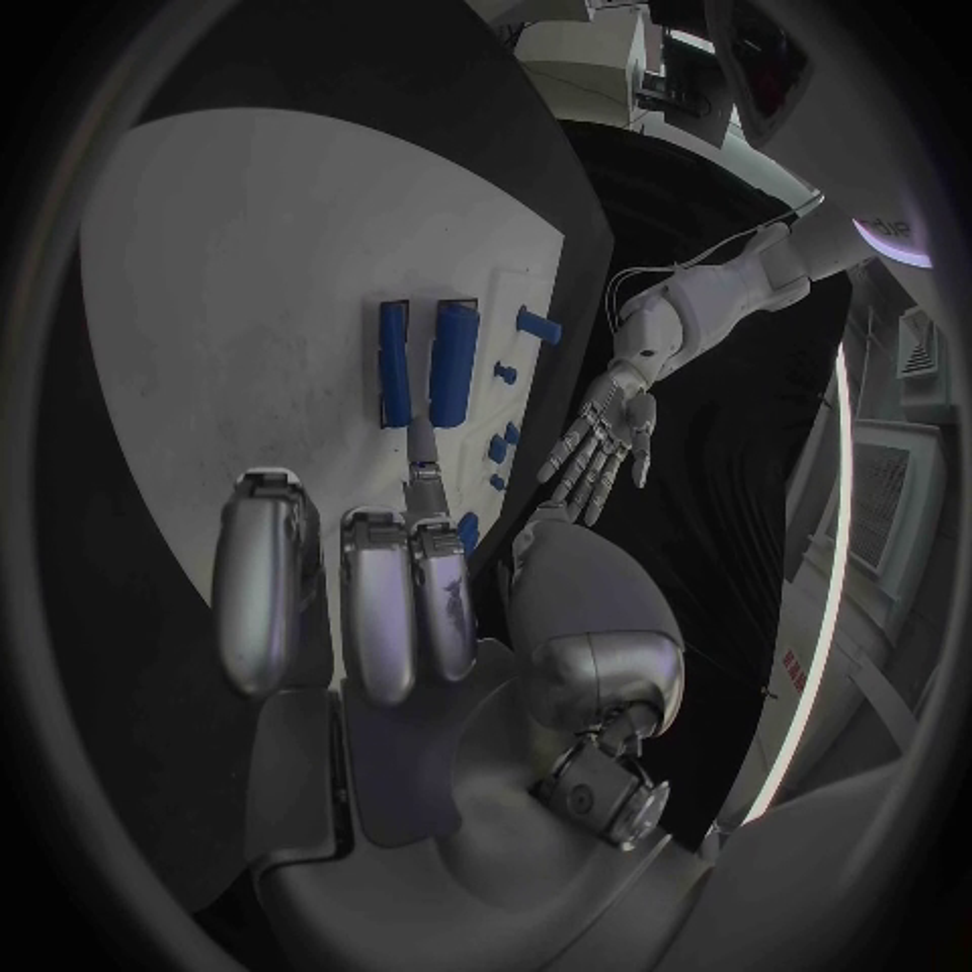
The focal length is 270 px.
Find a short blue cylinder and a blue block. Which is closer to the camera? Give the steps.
Short blue cylinder: at (456, 329), depth ≈ 15.3 cm
Blue block: at (527, 322), depth ≈ 24.4 cm
Comparison: 15.3 < 24.4
Closer to the camera: short blue cylinder
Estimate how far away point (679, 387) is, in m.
0.686
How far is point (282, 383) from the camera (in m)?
0.104
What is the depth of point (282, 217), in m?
0.072
